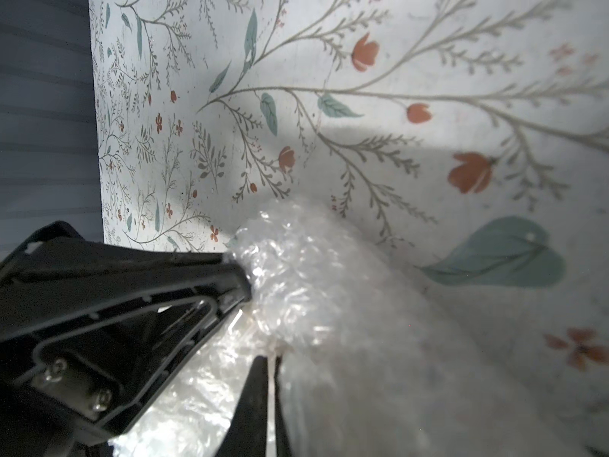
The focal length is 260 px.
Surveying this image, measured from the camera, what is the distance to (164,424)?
11.0 centimetres

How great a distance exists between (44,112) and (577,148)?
0.640m

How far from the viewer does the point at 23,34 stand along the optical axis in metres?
0.355

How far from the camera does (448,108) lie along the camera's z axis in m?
0.084

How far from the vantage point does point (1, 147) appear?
14.50 inches

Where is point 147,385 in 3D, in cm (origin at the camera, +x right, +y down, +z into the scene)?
(-6.0, 5.6, 9.2)

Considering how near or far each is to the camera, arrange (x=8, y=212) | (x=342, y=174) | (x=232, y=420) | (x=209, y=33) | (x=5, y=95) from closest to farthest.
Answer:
(x=232, y=420)
(x=342, y=174)
(x=209, y=33)
(x=5, y=95)
(x=8, y=212)

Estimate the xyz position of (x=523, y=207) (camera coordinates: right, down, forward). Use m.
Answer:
(0.059, -0.005, 0.077)

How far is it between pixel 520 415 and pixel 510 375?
0.036 ft

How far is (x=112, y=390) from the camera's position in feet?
0.291

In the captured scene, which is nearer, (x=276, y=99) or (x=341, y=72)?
(x=341, y=72)

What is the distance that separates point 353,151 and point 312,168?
0.072ft

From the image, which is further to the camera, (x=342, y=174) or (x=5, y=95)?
(x=5, y=95)

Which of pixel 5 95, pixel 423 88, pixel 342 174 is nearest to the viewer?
pixel 423 88

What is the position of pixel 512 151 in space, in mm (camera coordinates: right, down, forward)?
(56, -20, 77)

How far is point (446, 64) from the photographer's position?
0.083 meters

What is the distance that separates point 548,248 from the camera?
0.244ft

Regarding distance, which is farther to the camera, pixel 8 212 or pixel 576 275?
pixel 8 212

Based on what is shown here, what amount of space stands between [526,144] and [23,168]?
2.110 feet

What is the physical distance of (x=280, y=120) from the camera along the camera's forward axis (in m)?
0.129

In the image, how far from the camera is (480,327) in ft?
0.281

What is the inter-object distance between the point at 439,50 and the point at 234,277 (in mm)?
95

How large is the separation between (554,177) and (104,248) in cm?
14.0
